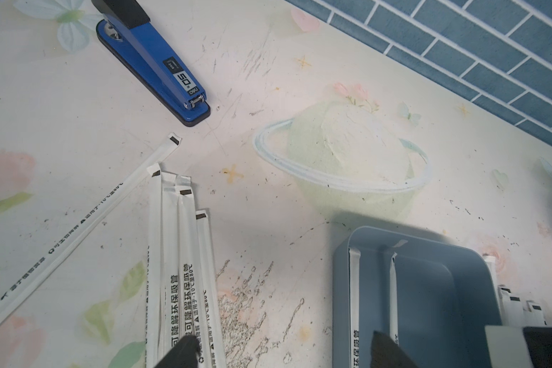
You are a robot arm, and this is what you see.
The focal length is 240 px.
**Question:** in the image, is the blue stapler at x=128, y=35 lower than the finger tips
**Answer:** No.

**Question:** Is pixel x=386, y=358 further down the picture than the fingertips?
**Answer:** Yes.

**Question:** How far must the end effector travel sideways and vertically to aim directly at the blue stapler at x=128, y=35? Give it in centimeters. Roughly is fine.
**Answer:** 16 centimetres left and 12 centimetres up, roughly.

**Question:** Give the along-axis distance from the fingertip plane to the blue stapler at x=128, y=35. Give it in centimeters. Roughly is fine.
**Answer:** Still 22 centimetres.

